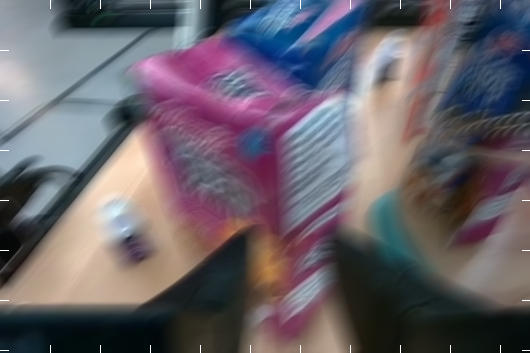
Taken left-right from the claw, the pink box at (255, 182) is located 1.1 centimeters to the left.
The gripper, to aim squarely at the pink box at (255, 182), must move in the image up.
